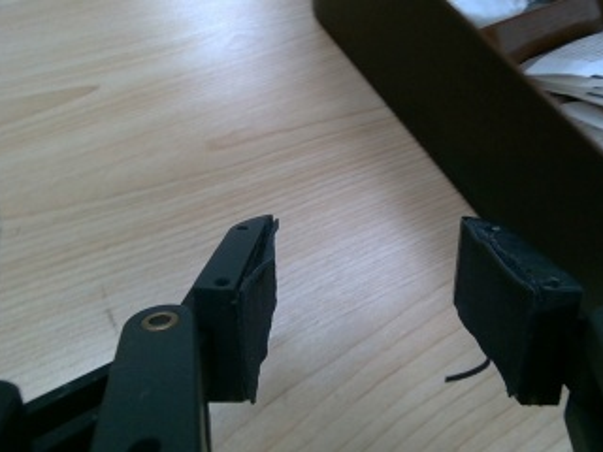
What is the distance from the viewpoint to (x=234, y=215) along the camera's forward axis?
6.61 inches

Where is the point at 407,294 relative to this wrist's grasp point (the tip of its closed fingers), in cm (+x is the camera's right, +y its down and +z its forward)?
(2.3, 1.9, 4.1)

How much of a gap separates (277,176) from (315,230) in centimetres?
3.1

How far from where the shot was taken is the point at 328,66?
20.9cm

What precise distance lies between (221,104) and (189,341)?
0.497 ft

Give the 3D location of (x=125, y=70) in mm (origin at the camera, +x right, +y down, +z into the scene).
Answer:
(-84, -75, 203)

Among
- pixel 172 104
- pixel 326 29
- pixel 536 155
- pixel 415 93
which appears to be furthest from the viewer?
pixel 326 29

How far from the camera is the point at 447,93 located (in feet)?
0.509

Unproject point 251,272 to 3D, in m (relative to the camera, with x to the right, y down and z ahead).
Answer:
(-0.010, 0.009, 0.082)

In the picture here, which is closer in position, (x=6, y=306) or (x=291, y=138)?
(x=6, y=306)

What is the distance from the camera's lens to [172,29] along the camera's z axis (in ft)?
0.715

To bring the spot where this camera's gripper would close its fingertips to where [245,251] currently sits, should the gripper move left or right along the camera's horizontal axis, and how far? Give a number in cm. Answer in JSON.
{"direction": "left", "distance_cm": 2.9}

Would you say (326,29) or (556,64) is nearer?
(556,64)

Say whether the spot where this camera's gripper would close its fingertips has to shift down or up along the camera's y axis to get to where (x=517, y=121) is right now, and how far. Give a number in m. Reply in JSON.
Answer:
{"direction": "up", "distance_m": 0.042}

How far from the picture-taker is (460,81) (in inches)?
5.74

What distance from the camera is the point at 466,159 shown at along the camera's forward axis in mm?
161

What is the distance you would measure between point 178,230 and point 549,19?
6.95 inches

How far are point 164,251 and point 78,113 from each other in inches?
3.24

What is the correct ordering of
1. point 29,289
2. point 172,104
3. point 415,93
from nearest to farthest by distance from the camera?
point 29,289, point 415,93, point 172,104

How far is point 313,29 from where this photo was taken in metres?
0.222

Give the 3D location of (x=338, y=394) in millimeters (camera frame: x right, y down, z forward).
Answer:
(13, 57, 137)

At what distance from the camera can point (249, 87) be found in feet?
0.658

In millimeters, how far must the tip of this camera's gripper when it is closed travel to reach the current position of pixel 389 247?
53

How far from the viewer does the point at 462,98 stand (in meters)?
0.149

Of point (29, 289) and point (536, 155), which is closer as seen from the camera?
point (536, 155)

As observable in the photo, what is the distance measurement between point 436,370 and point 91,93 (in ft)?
0.626

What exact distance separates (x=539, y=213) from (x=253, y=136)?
0.122 m
